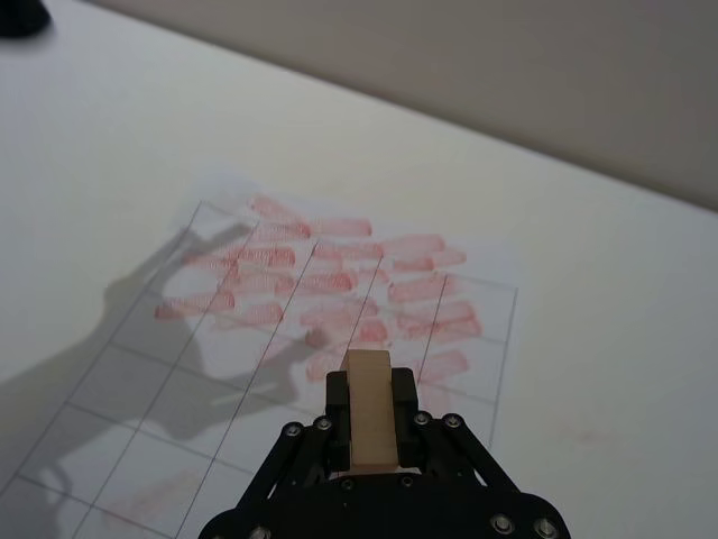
Estimate how far the stamp near column 370, row 418 lies from the surface at column 101, row 339 in the physical scene.
Answer: 181 millimetres
Is the camera closer to the stamp near column 370, row 418 than to the surface at column 21, row 356?
Answer: yep
From where the camera stands, is the surface at column 49, row 335 or the surface at column 546, row 469 closer?
Answer: the surface at column 546, row 469
Q: distance between the surface at column 377, row 500 and the surface at column 546, row 469?
Answer: 147 millimetres
Next, the distance between the surface at column 21, row 356 and the surface at column 49, row 335.
Answer: 17 millimetres
How far do you reckon the surface at column 698, row 248 is from the surface at column 312, row 168?
Answer: 253 millimetres
Compare the surface at column 377, row 500 with the surface at column 698, row 248: which one is closer to the camera?
Answer: the surface at column 377, row 500
Compare the surface at column 312, row 168 with the surface at column 101, row 339: which one is closer to the camera?
Answer: the surface at column 101, row 339
